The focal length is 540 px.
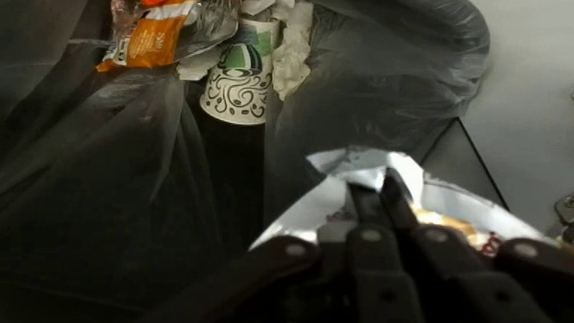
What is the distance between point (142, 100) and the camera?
1.823 feet

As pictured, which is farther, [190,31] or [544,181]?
[190,31]

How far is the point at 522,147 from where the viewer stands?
0.347 m

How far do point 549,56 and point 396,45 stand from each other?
10.9cm

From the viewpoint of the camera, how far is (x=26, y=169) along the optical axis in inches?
19.33

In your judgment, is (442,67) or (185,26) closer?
(442,67)

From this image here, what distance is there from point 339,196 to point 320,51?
0.368 metres

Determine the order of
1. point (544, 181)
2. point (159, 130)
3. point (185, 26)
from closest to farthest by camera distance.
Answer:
point (544, 181), point (185, 26), point (159, 130)

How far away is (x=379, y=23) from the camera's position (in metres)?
0.435

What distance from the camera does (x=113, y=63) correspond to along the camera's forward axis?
0.538 meters

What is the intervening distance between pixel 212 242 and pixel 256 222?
52mm

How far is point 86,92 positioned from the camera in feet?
1.756

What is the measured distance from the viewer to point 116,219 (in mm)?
518

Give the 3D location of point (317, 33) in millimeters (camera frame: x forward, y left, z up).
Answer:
(535, -30, 127)

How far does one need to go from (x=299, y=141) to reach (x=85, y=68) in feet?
0.745

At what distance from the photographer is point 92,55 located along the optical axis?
1.751 ft

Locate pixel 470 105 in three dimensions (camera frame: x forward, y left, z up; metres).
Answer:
(0.404, -0.136, 0.042)
